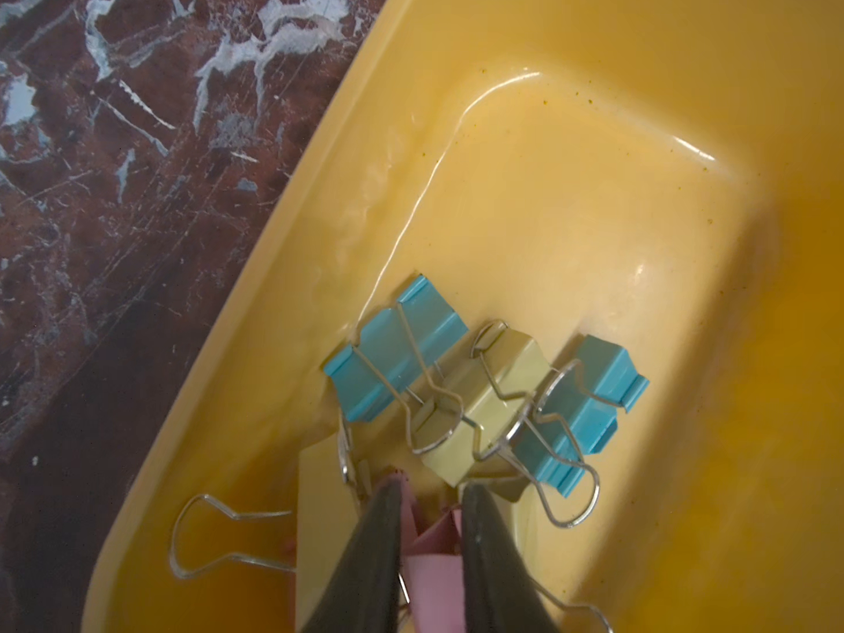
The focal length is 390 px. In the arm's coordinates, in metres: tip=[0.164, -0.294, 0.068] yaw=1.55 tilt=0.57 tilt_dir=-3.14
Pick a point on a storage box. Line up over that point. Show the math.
Storage box: at (627, 137)
Where the gripper would land: (431, 464)
Gap right in the picture ≈ 0.079 m
Gap up in the picture ≈ 0.112 m
Picture right, in the arm's axes = (cos(yaw), sin(yaw)) = (cos(1.55), sin(1.55)) = (0.021, 1.000)
Picture up, in the arm's axes = (-sin(yaw), cos(yaw)) = (-1.000, 0.021)
Move = gap right * picture right + gap up * picture up = 0.079 * (0.021, 1.000) + 0.112 * (-1.000, 0.021) = (-0.110, 0.081) m
New position = tip + move = (0.164, -0.294) + (-0.110, 0.081) = (0.054, -0.213) m
Length of the move = sqrt((-0.110)^2 + 0.081^2) = 0.137 m
Lined up before the move (within 0.02 m)? 0.137 >= 0.02, so no
